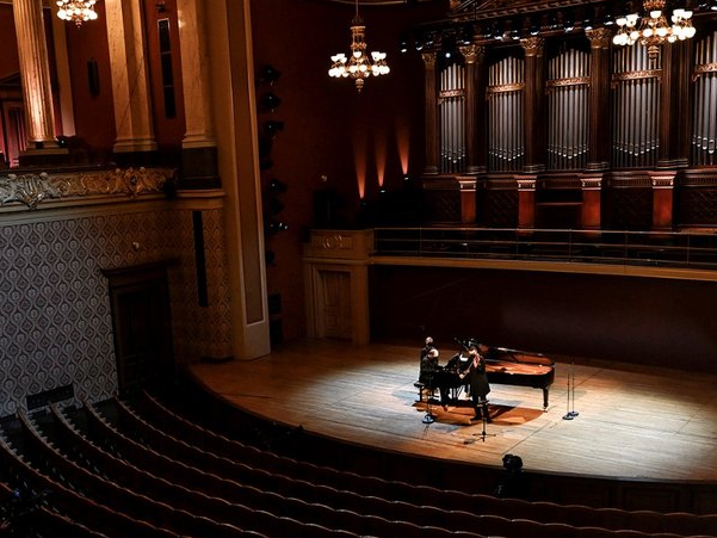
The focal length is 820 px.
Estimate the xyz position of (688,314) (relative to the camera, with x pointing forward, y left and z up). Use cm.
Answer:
(1270, -496, -69)

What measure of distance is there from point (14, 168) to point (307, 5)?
6.32 m

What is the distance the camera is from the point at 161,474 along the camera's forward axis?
28.5 feet

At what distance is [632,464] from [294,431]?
3.97 meters

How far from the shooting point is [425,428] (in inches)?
417

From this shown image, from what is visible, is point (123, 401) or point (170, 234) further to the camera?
point (170, 234)

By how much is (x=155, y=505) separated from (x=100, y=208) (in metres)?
7.24

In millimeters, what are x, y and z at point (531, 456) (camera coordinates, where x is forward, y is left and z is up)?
(9419, -1963, -2136)

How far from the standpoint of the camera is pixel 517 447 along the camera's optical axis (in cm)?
977

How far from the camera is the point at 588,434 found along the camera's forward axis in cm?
1013

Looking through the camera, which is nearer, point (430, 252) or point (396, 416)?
point (396, 416)

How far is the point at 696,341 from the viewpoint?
41.7ft

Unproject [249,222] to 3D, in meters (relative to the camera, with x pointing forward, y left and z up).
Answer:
(14.47, 1.92, 0.81)

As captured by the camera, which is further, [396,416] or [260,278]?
[260,278]

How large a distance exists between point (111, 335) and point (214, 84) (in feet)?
15.1

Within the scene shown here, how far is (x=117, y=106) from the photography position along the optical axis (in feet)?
48.7

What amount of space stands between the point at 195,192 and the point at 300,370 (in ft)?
11.5

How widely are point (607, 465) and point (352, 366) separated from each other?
5.63 metres

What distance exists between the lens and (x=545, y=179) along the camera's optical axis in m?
15.0

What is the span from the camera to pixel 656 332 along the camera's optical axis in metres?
13.1

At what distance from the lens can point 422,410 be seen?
11.4 meters
